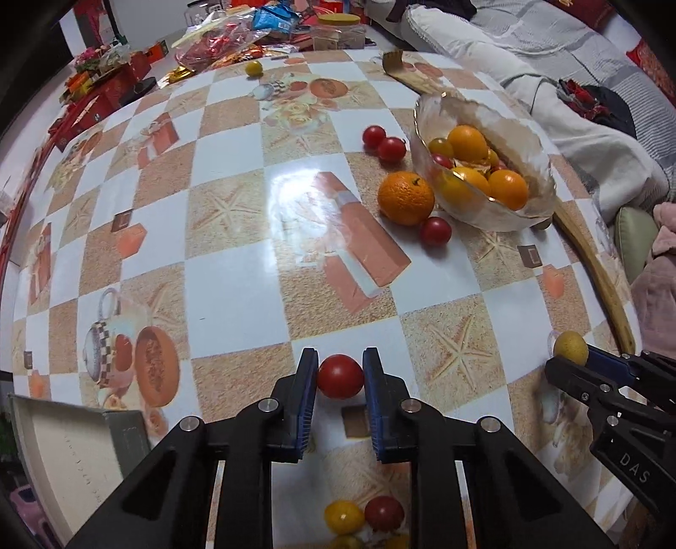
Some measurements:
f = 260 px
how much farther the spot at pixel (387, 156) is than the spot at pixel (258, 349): 3.8 centimeters.
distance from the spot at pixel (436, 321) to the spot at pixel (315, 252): 8.6 centimeters.
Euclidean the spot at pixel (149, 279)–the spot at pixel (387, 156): 19.8 centimeters.
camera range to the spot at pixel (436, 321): 15.1 centimeters.
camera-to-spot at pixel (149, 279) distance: 14.9 centimeters.
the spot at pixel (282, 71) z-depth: 23.5 centimeters.
